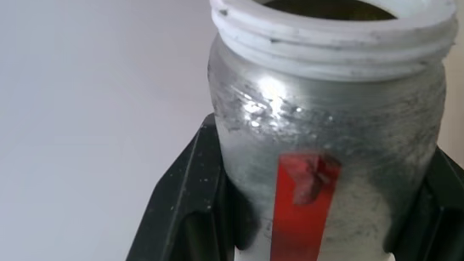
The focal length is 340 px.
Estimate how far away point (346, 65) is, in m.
0.050
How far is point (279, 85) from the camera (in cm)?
5.3
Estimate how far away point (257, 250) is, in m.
0.069
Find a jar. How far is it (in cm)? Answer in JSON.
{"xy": [327, 82], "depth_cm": 5.2}
